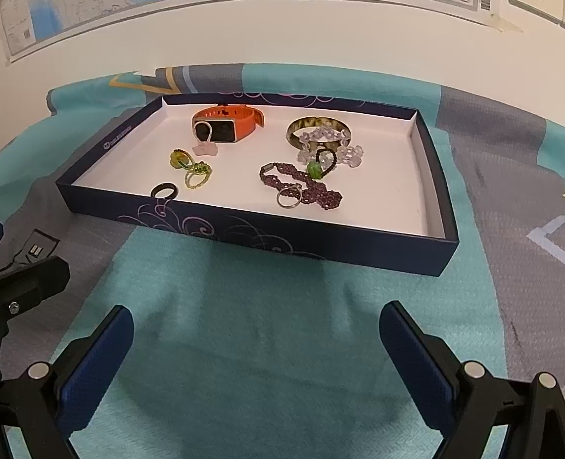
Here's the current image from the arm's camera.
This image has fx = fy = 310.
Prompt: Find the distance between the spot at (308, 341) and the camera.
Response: around 14.6 cm

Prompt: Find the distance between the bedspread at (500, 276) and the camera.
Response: around 16.5 cm

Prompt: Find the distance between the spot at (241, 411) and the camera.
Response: around 12.0 cm

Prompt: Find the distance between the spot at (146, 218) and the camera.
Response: around 19.8 cm

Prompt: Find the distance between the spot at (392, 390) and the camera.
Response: around 12.4 cm

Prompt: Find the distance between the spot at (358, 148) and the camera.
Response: around 25.0 cm

